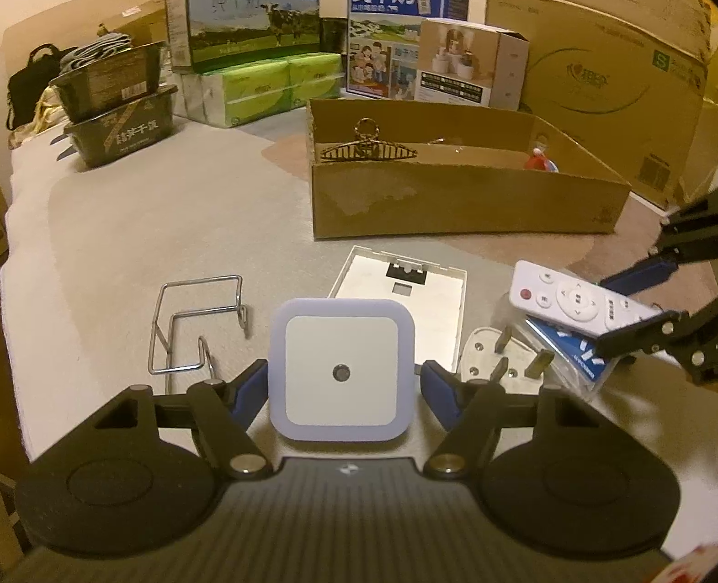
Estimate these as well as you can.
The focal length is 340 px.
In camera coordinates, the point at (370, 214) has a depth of 255 mm.
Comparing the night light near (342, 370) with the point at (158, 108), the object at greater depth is the point at (158, 108).
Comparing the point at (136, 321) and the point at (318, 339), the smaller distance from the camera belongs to the point at (318, 339).
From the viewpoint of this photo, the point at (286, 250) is 258 mm away.
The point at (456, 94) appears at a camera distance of 425 mm.
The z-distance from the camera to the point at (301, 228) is 279 mm.
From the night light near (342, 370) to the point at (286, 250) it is 146 mm.
